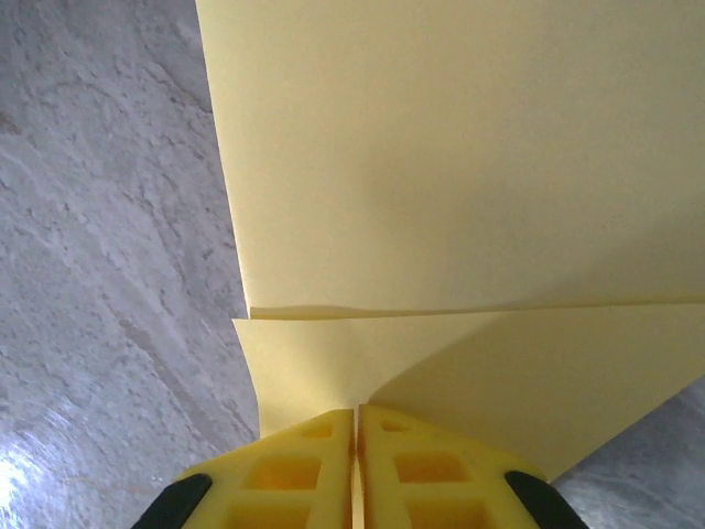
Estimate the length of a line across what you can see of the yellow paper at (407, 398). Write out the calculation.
Physical span ≈ 8.4 cm
Endpoints: (258, 404), (681, 388)
Span in the image = √((681 - 258)² + (404 - 388)²) = 423 px
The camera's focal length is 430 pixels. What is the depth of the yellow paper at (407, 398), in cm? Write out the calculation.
Depth = focal length × physical span / span in the image = 430 × 8.4 / 423 = 8.5 cm
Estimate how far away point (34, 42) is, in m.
0.11
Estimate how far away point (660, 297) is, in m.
0.07
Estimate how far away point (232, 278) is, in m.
0.10
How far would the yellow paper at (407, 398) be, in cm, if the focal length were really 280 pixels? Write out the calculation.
Depth = focal length × physical span / span in the image = 280 × 8.4 / 423 = 5.6 cm
